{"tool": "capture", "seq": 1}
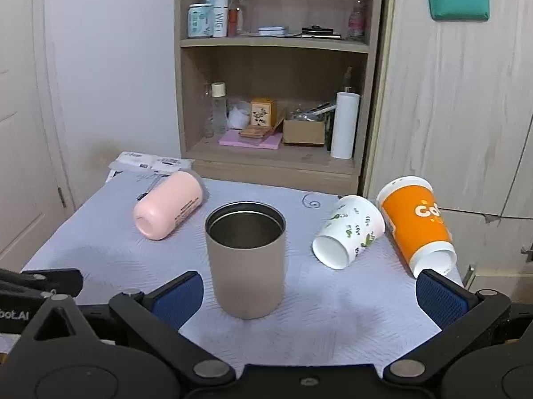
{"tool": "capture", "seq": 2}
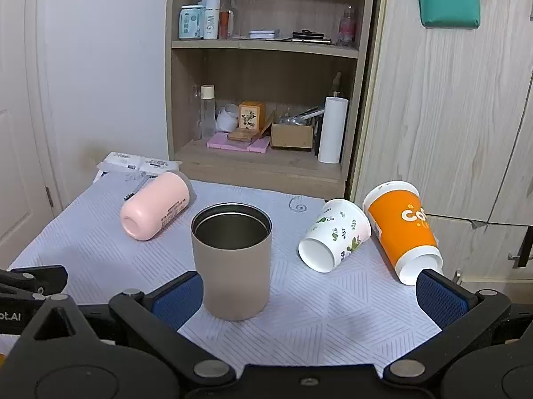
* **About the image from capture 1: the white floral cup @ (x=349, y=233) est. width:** 5.8 centimetres.
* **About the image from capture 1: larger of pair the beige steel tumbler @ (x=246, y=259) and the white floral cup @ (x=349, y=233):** The beige steel tumbler.
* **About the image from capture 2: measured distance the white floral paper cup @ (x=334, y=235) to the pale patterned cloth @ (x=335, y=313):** 9.0 centimetres.
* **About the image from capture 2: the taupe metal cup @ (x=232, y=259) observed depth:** 26.9 centimetres.
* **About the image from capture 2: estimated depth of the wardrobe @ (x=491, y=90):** 63.2 centimetres.
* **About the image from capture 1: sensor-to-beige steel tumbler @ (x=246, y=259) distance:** 27.3 centimetres.
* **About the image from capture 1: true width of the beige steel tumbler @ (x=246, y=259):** 7.0 centimetres.
